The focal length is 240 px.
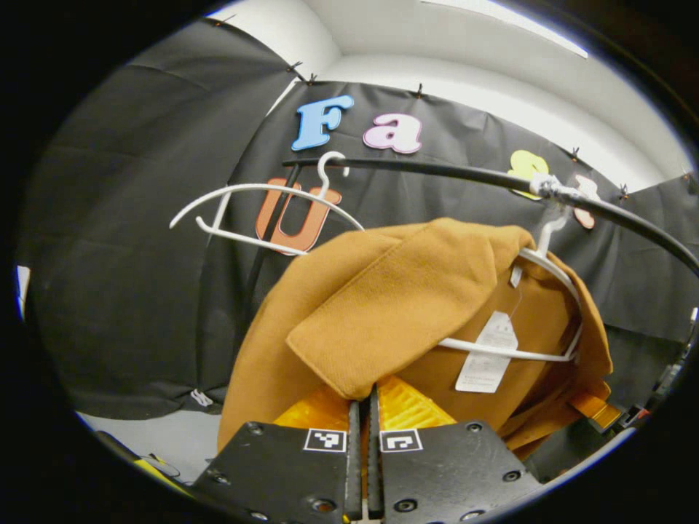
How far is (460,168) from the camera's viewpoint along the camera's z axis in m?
0.195

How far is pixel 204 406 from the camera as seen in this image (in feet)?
2.823

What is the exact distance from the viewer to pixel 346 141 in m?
0.794

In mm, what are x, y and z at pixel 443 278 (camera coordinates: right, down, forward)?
(50, 10, 117)

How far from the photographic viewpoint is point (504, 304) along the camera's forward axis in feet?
0.503

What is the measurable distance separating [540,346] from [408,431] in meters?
0.173

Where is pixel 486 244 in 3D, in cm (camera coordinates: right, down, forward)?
(8.0, -1.2, 11.9)

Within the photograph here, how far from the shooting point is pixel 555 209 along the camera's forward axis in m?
0.560

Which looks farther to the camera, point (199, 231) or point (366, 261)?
point (199, 231)

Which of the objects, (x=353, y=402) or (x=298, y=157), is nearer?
(x=353, y=402)

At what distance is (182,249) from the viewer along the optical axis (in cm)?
72.5

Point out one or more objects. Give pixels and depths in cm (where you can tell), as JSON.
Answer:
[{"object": "empty white hanger", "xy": [268, 188]}, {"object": "mustard-brown woven cloth garment", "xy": [367, 320], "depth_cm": 11.5}, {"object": "curved black rail", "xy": [454, 173], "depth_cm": 20.0}, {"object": "white plastic hanger", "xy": [532, 355]}]

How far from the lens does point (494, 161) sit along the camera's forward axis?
642mm

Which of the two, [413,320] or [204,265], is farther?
[204,265]

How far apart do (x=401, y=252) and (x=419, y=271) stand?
0.015 m

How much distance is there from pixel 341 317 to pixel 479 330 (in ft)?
0.360

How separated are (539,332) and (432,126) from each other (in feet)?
2.928

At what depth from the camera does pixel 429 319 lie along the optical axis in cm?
11.0
